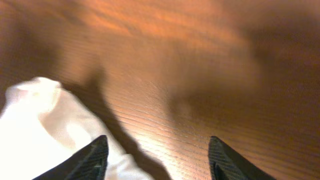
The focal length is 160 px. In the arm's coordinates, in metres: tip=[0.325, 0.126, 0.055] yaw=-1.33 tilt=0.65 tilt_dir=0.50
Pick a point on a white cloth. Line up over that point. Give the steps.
White cloth: pixel (45, 130)
Where the gripper would land: (172, 138)
Error right in the image: about -0.124 m
Error up in the image: about 0.007 m
Image right, in the arm's axes = (cos(yaw), sin(yaw)) = (cos(-1.33), sin(-1.33)) = (0.238, -0.971)
Image up, in the arm's axes = (-sin(yaw), cos(yaw)) = (0.971, 0.238)
Move = error right * image right + error up * image up = -0.124 * (0.238, -0.971) + 0.007 * (0.971, 0.238) = (-0.023, 0.122) m
Goal = tip + move = (0.325, 0.126) + (-0.023, 0.122) = (0.302, 0.248) m
Length of the move = sqrt((-0.023)^2 + 0.122^2) = 0.124 m
Already lined up (within 0.02 m)? 0.124 >= 0.02, so no
